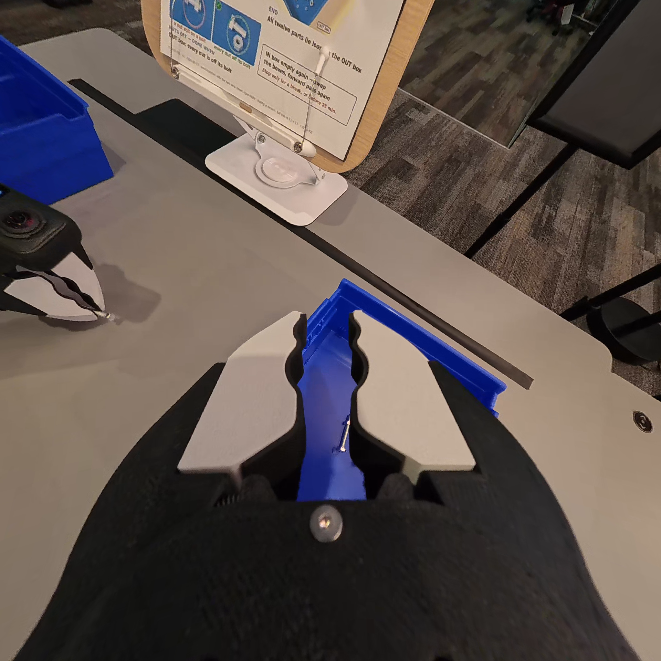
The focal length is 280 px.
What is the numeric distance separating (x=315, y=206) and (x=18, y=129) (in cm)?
37.4

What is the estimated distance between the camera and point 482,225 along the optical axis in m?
1.70

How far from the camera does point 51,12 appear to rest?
183.0cm

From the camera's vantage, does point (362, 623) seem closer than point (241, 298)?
Yes

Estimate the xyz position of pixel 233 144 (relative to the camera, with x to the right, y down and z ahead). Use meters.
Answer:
(-0.181, -0.348, 0.519)

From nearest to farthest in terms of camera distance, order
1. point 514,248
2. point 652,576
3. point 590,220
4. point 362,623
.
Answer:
point 362,623 → point 652,576 → point 514,248 → point 590,220

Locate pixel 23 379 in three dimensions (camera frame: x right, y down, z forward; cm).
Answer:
(-33.6, 5.4, 30.3)

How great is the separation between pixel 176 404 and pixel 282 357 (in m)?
0.04

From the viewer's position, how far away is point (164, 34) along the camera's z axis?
347mm

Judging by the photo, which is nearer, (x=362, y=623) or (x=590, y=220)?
(x=362, y=623)

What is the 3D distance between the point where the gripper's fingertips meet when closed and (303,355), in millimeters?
196

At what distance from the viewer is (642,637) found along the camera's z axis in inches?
12.94

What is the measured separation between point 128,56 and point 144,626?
0.90 metres

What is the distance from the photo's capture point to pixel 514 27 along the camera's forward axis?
3543 mm

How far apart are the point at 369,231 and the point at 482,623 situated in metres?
0.51

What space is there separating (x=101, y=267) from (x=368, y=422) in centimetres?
45.1

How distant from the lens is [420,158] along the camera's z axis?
188.6 centimetres

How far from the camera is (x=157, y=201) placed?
43.6 centimetres

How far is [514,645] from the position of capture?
0.04 m

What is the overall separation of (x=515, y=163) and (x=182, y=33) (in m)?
2.52

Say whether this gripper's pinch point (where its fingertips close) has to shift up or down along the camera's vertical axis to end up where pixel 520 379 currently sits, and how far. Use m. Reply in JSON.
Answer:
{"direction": "down", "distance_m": 0.081}

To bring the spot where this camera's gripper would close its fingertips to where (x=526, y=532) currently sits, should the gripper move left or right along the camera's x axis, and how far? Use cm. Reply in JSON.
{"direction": "right", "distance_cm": 3.8}

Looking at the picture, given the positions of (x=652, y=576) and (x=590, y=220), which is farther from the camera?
(x=590, y=220)

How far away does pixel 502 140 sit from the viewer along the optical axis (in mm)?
2207

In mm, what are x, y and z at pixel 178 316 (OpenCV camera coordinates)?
(-200, -18, 366)

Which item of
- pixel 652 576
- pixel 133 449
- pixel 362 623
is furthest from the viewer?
pixel 652 576

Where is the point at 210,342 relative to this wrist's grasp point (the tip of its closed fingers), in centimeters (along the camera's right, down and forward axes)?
(-15.5, 2.1, 21.5)
